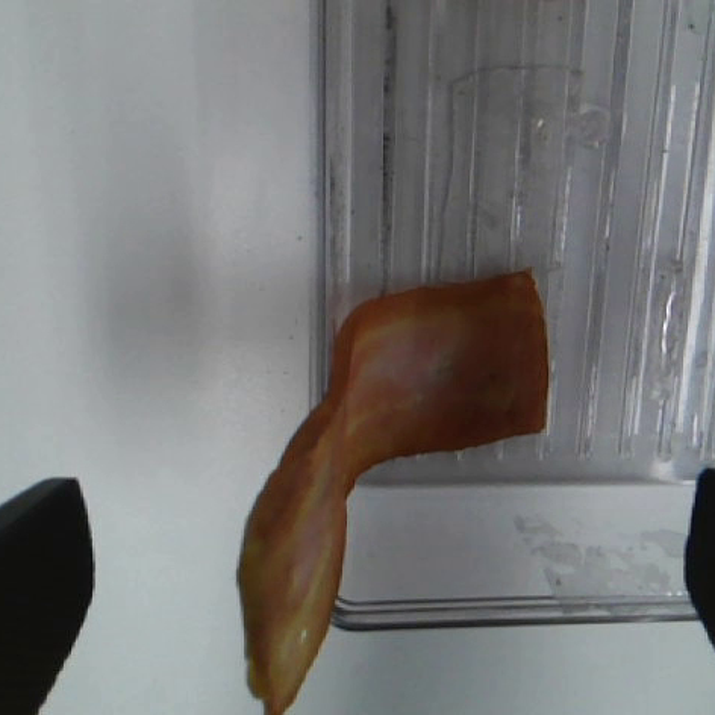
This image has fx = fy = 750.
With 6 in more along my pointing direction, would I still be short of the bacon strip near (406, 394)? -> no
